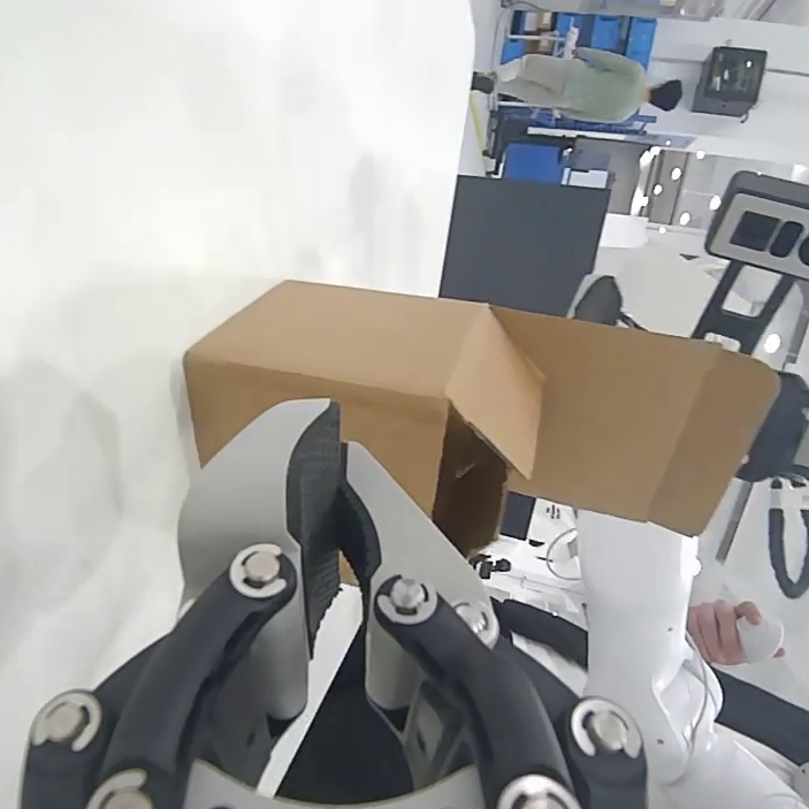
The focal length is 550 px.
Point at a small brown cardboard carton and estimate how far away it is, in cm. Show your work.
Pixel: (682, 418)
Opposite edges: (186, 379), (733, 472)
Apparent size = √((733 - 186)² + (472 - 379)²) = 555 px
True size ≈ 18.8 cm
Depth = focal length · true size / apparent size = 550 · 18.8 / 555 = 18.6 cm
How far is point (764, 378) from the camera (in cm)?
17.3
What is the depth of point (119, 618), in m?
0.159
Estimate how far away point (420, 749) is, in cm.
8.5
